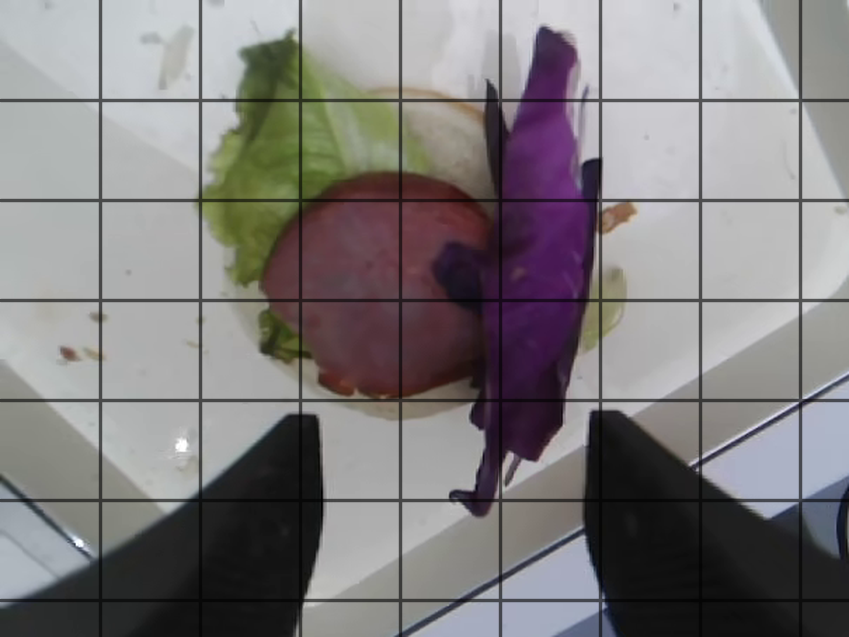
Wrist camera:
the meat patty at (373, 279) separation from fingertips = 2.3in
